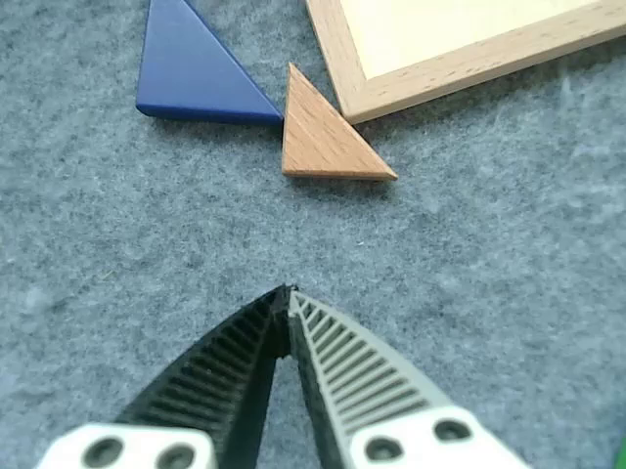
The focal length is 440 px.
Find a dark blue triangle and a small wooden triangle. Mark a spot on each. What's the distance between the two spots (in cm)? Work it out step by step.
Dark blue triangle: pixel (191, 71), depth ≈ 13.7 cm
Small wooden triangle: pixel (323, 142), depth ≈ 13.0 cm
Gap in the image plane ≈ 4.7 cm
Depth gap = 13.7 - 13.0 = 0.7 cm
Distance = sqrt(gap in the image plane^2 + depth gap^2) = sqrt(4.7^2 + 0.7^2) = 4.8 cm
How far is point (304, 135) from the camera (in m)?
0.131
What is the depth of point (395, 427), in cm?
7.5
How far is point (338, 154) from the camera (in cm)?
12.9
